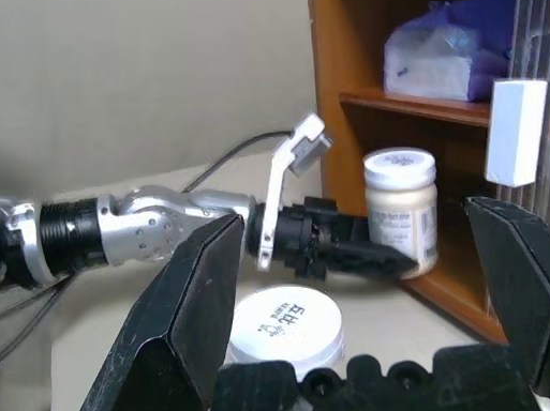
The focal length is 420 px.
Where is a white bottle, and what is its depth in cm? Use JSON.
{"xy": [399, 173], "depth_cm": 29.8}
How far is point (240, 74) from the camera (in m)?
0.898
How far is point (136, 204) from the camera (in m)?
0.300
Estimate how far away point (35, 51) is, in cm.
73.6
